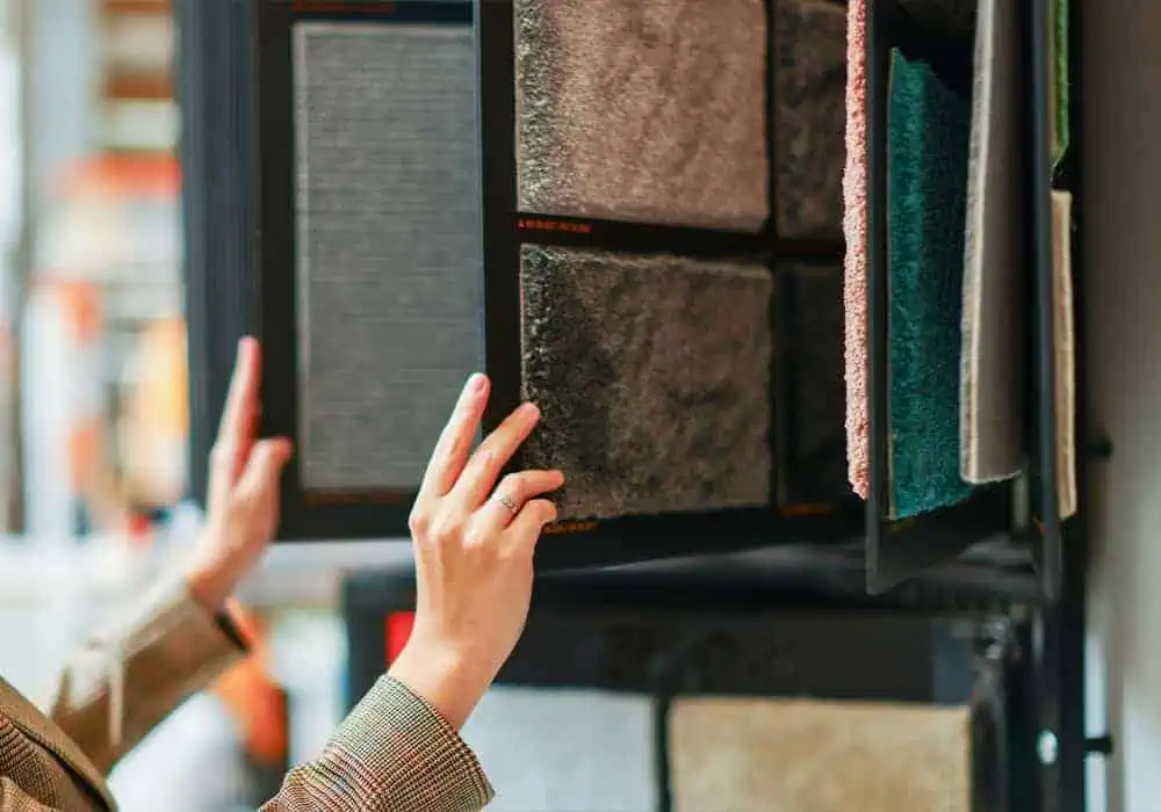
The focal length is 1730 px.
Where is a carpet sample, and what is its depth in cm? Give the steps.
Location: (384, 246)
Endpoints: (377, 490), (391, 27)
Span in the image = √((391 - 377)² + (490 - 27)²) = 463 px
Real span ≈ 31.5 cm
Depth = focal length · real span / span in the image = 1730 · 31.5 / 463 = 117.7 cm
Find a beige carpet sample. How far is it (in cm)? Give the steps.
Location: (1064, 355)
Endpoints: (1061, 193), (1066, 517)
Span in the image = √((1066 - 1061)² + (517 - 193)²) = 324 px
Real span ≈ 17.8 cm
Depth = focal length · real span / span in the image = 1730 · 17.8 / 324 = 95.0 cm
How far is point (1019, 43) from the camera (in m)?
0.904
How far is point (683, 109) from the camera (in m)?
1.064
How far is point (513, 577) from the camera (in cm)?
96.4
